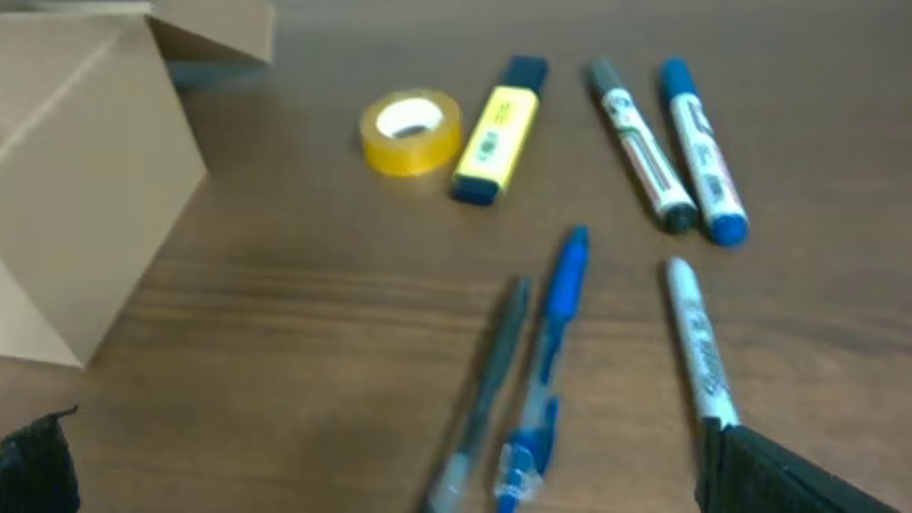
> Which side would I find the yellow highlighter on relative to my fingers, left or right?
right
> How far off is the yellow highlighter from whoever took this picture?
~328 millimetres
